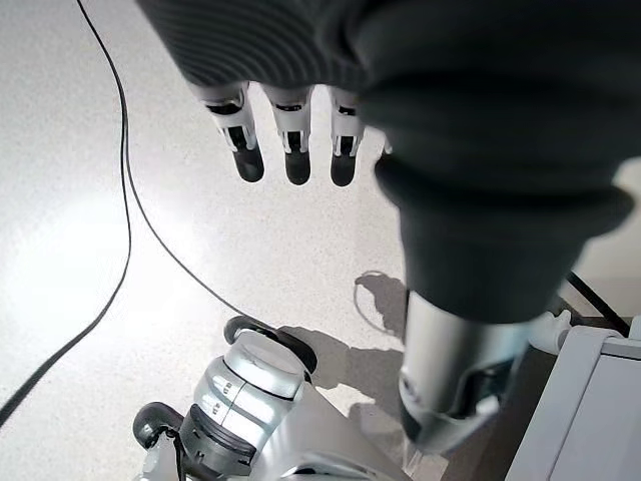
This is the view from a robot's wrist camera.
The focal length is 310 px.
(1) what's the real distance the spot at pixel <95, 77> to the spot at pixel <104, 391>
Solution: The distance of the spot at pixel <95, 77> from the spot at pixel <104, 391> is about 59.8 cm.
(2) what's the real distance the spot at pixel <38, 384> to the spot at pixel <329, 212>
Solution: The distance of the spot at pixel <38, 384> from the spot at pixel <329, 212> is about 62.2 cm.
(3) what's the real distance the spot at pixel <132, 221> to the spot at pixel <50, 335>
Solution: The distance of the spot at pixel <132, 221> from the spot at pixel <50, 335> is about 23.7 cm.
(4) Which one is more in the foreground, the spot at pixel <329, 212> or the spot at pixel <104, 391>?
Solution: The nearer to the camera, of the spot at pixel <329, 212> and the spot at pixel <104, 391>, is the spot at pixel <104, 391>.
